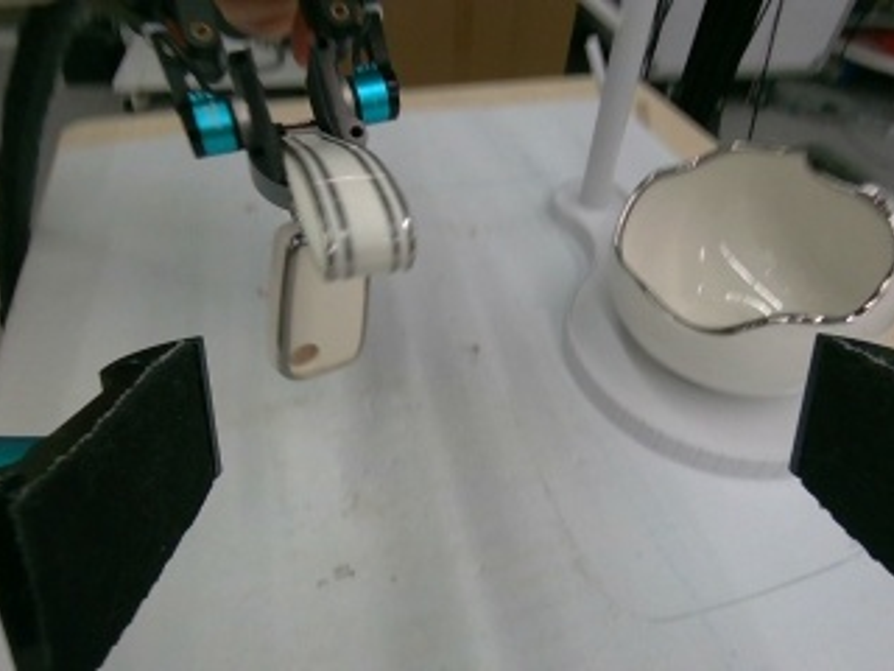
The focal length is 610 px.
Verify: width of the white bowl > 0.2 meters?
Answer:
No
